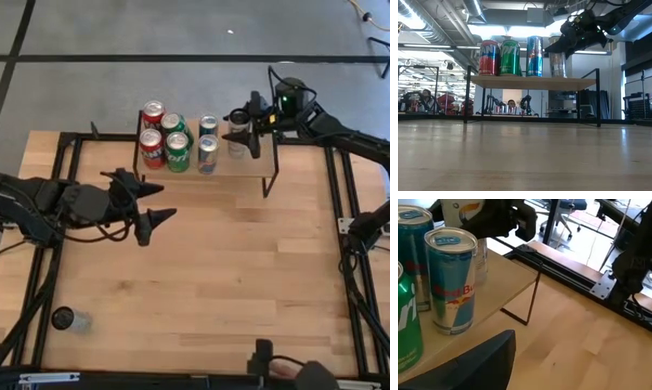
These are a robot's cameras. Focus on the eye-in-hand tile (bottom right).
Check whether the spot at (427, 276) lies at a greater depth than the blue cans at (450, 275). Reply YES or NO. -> YES
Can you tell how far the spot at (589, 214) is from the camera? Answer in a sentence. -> The spot at (589, 214) sits about 327.7 cm away.
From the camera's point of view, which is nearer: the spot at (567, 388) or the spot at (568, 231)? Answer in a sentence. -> The spot at (567, 388) is nearer the lens.
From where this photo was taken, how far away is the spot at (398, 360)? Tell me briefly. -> Roughly 26.3 cm.
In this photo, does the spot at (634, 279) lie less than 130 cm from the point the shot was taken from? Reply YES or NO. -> YES
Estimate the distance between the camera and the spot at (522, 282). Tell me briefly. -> Looks like 45.4 cm.
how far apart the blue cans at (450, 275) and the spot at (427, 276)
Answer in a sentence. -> I'd say 6.4 cm.
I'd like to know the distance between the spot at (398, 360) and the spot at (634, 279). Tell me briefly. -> Somewhere around 56.3 cm.
